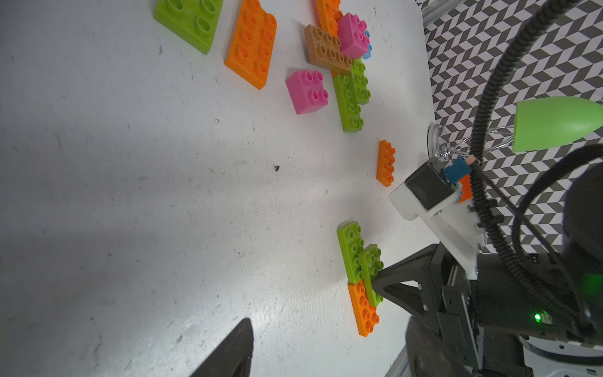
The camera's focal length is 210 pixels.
the pink square seen at (308, 95) grip opening: 3.6 centimetres
